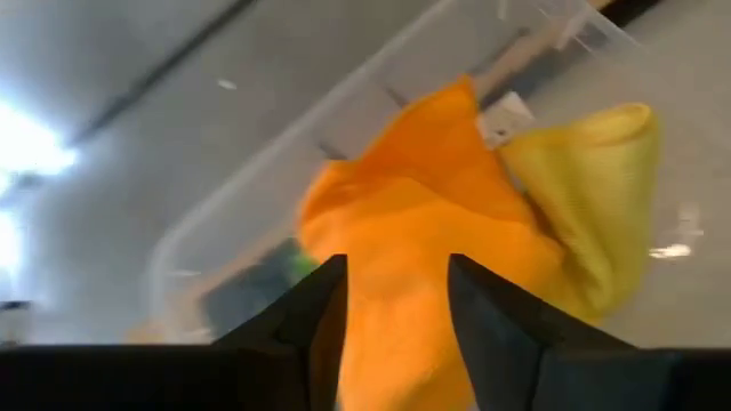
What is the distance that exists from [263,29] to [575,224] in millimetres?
442

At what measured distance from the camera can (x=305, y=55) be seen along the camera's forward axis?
1.410 feet

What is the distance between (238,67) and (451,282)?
0.466m

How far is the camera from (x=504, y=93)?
0.302m

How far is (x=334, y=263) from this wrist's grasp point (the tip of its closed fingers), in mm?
23

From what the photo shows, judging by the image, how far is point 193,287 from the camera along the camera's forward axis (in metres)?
0.374

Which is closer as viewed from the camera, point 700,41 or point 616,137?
point 616,137

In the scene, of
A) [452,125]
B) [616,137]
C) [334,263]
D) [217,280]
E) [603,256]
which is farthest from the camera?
[217,280]

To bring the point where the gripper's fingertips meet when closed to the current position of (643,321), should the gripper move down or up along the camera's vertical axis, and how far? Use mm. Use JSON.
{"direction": "down", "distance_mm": 60}

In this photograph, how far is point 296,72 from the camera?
1.424 feet

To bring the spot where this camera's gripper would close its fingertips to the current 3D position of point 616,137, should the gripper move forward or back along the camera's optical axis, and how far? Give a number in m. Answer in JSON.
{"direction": "forward", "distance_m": 0.047}

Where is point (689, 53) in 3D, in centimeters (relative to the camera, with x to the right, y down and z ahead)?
(24.7, -12.0, 28.1)

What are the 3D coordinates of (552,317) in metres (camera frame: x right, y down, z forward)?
(0.034, 0.020, 0.068)

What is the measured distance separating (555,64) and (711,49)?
4.27 inches

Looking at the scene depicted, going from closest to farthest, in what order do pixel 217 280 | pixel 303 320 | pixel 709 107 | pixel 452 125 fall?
pixel 303 320
pixel 452 125
pixel 709 107
pixel 217 280

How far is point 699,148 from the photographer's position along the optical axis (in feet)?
0.878

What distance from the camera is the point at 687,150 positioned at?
27.0 centimetres

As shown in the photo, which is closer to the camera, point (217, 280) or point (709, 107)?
point (709, 107)

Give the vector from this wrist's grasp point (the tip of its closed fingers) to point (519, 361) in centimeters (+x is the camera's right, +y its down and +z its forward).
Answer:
(1.8, 0.9, -4.2)

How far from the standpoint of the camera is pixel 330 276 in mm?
87

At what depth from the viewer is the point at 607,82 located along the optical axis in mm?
294

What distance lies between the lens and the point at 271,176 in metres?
0.371

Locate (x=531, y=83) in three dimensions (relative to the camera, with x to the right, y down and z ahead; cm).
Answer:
(13.5, -10.3, 30.4)

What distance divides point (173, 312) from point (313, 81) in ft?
0.944

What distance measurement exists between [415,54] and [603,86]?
0.162 meters

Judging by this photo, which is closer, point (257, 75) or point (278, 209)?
point (278, 209)

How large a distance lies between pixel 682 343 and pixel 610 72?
20.7cm
